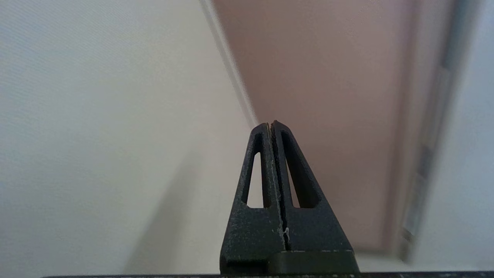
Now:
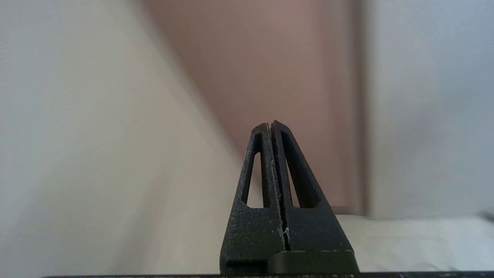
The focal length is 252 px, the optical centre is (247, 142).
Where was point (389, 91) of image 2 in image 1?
[453, 124]
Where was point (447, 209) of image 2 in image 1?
out of view
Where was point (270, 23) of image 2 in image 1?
[332, 49]
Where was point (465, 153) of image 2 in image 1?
out of view
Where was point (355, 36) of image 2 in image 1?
[424, 66]
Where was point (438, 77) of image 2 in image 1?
out of view
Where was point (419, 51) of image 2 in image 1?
out of view
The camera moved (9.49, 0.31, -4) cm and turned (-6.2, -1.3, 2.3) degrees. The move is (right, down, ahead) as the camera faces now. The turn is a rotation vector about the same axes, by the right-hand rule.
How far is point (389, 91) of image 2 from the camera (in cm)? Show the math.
In image 1: (453, 124)
Lens distortion: small
Without the rotation = (453, 124) rotated by (6.2, 1.3, -2.3) degrees = (465, 87)
Parallax in x = 465 - 389 = 76 px
Pixels from centre = 465 - 247 = 218 px
Depth = (focal length * move right - pixels from centre * move ahead) / parallax = (252 * 9.49 - 218 * (-4)) / 76 = (2391.48 - (-872)) / 76 = 3263.48 / 76 = 42.9 cm
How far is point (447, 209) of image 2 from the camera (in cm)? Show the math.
In image 1: out of view, so can't triangulate
Depth by eye ≈ 64.5 cm
